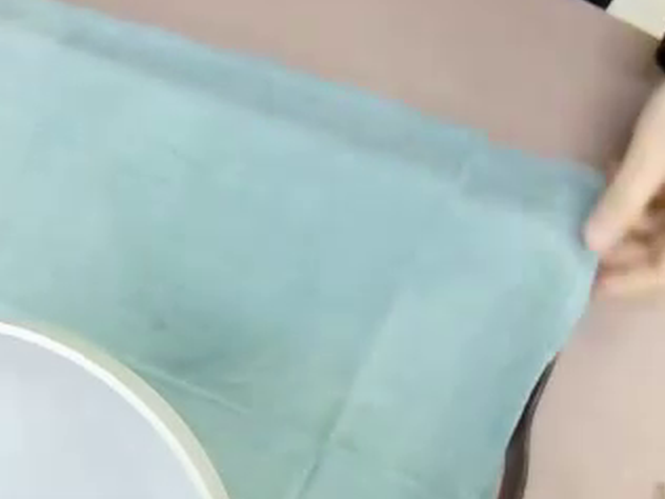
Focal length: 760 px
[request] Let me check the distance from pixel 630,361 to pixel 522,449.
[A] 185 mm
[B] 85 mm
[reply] [B] 85 mm
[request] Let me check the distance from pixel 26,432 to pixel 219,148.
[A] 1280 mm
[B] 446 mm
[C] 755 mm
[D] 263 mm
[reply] [D] 263 mm
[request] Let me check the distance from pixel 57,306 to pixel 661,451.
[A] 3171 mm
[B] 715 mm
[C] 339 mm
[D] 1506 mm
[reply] [C] 339 mm
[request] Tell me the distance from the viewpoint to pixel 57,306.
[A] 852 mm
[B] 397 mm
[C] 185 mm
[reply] [B] 397 mm
